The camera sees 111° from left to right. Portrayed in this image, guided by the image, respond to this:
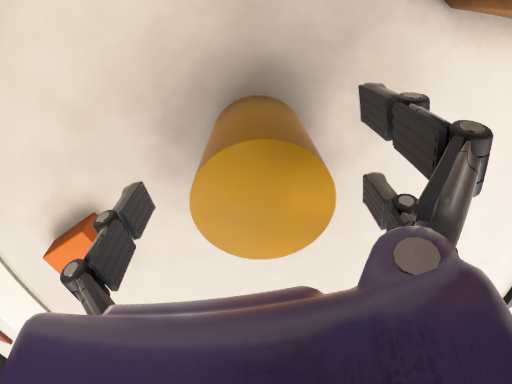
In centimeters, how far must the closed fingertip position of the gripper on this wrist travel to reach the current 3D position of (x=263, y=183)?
3.8

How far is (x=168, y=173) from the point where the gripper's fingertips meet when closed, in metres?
0.082

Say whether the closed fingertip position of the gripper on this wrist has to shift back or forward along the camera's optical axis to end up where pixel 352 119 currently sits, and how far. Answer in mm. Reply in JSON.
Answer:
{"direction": "forward", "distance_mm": 29}

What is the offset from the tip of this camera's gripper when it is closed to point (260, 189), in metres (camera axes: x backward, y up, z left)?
(0.035, -0.011, -0.005)

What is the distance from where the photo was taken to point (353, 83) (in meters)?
0.161

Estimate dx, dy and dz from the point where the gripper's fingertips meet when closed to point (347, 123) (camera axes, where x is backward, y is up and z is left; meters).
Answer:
(-0.031, 0.037, -0.068)

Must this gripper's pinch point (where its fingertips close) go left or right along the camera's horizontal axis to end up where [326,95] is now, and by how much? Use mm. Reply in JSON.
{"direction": "right", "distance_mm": 50}

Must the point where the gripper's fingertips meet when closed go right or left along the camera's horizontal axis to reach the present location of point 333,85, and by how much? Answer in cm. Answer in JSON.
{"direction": "right", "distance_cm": 5.5}

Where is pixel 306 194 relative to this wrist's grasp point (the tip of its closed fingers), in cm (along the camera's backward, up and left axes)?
(3.3, -1.3, -2.5)

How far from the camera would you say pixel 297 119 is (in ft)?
0.487

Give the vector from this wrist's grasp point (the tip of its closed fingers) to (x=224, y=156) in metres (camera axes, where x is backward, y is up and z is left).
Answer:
(0.044, 0.002, 0.010)

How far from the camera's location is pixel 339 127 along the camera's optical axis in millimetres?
179

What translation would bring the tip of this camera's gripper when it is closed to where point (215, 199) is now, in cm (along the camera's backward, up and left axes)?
(3.3, -1.5, 1.5)

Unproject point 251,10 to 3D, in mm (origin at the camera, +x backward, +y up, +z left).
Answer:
(-135, 111, 3)

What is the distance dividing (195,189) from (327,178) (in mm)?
56

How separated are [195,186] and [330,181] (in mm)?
57

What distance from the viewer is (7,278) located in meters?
0.278

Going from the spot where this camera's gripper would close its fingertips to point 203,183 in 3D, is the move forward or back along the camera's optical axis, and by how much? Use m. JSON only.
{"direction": "back", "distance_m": 0.038}

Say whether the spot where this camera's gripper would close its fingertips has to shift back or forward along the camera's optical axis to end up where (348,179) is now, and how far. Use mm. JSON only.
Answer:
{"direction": "forward", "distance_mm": 56}

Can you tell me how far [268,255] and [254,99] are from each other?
9.3 cm
